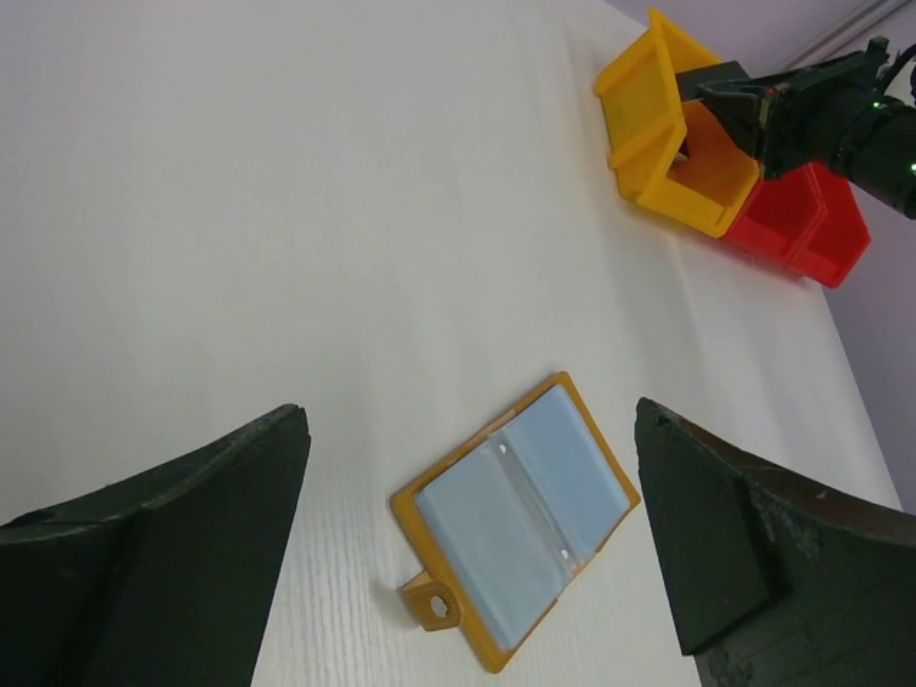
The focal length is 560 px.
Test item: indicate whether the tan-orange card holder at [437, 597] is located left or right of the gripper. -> left
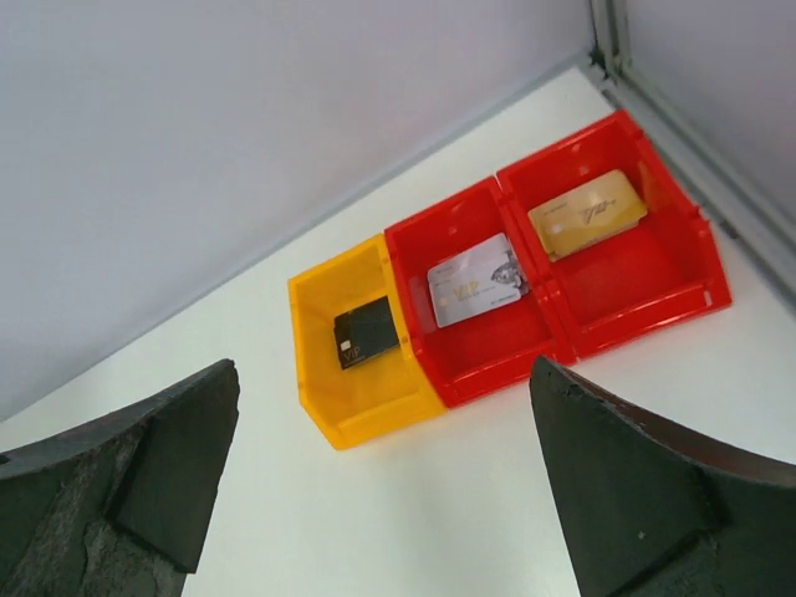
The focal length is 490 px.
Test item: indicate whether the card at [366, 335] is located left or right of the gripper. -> left
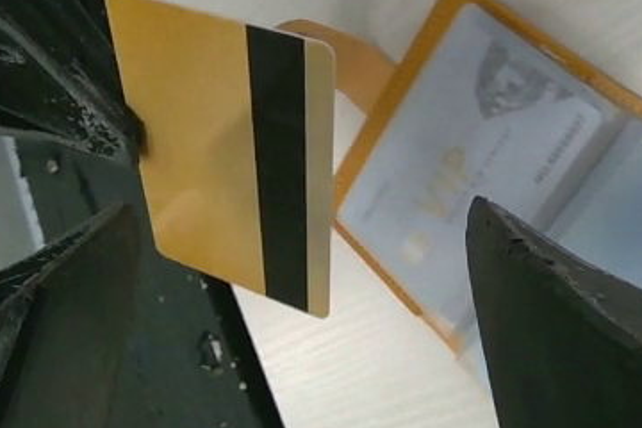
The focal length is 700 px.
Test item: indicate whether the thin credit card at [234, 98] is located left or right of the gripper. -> left
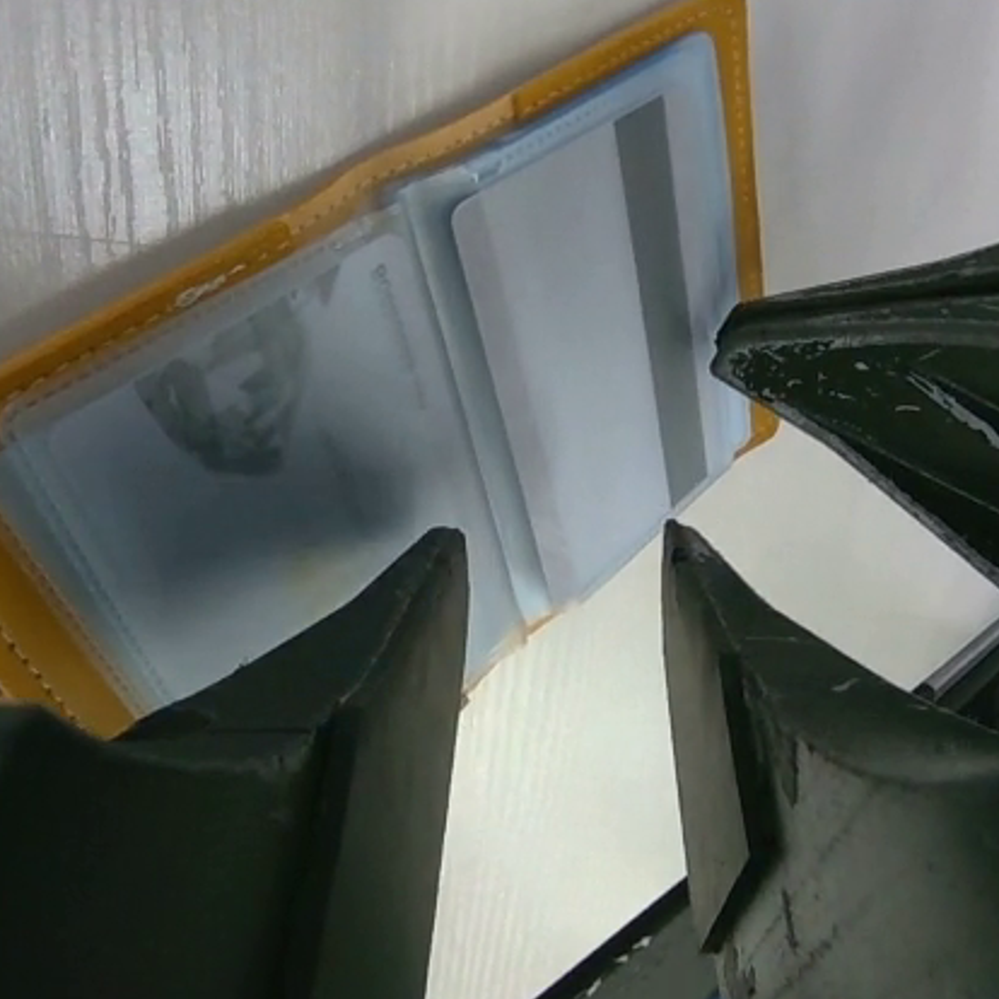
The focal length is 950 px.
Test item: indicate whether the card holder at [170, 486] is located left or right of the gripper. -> left
